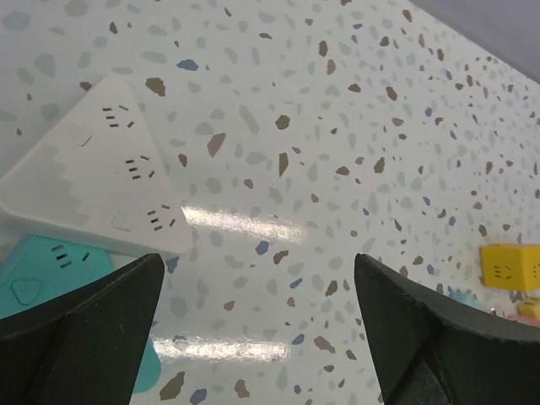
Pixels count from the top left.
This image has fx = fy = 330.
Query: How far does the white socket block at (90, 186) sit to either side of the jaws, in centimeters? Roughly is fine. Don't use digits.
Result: left twelve centimetres
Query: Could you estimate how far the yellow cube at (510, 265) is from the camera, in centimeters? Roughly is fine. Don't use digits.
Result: forty-four centimetres
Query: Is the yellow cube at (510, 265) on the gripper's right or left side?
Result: right
